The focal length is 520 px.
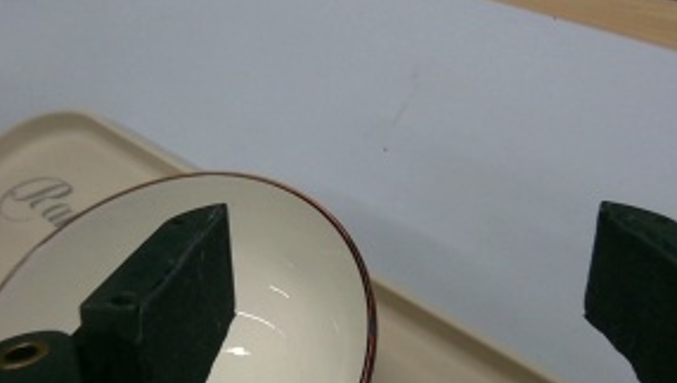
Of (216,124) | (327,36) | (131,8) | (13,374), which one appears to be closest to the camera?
(13,374)

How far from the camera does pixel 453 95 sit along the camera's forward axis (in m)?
0.29

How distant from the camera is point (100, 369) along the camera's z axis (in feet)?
0.23

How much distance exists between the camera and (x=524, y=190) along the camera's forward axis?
9.43 inches

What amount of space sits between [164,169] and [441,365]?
16.8 cm

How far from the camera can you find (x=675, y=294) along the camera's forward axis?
7.2 cm

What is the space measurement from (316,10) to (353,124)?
12.3cm

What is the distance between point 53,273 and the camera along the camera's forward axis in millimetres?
162

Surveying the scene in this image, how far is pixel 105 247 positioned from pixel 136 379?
0.358 feet

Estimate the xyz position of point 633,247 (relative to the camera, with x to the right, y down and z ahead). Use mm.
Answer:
(49, 9, 82)

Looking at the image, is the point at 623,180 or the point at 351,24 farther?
the point at 351,24

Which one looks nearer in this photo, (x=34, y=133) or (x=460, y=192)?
(x=460, y=192)

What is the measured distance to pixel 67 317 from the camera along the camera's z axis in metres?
0.16

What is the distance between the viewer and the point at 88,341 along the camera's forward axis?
6.9 cm

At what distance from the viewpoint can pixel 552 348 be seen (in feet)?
0.62

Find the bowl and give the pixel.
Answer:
[280, 273]

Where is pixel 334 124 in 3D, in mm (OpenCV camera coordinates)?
(-1, -37, 284)

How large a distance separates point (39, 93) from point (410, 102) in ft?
0.77
